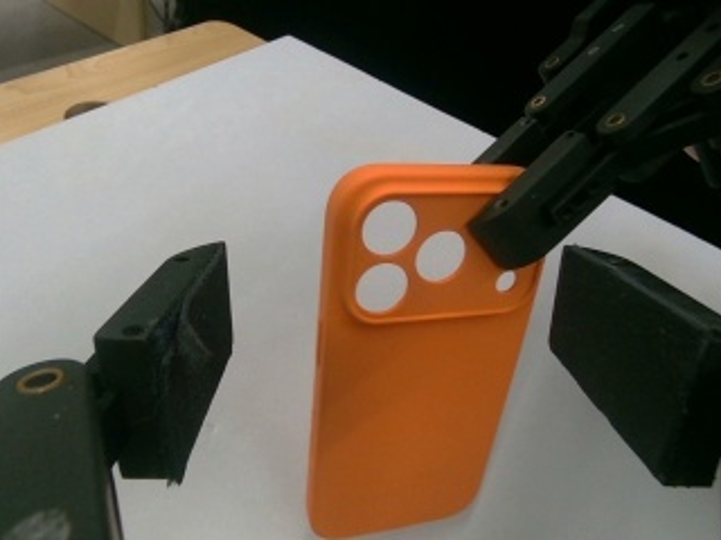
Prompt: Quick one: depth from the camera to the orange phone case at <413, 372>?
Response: 165 millimeters

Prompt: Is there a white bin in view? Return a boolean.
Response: false

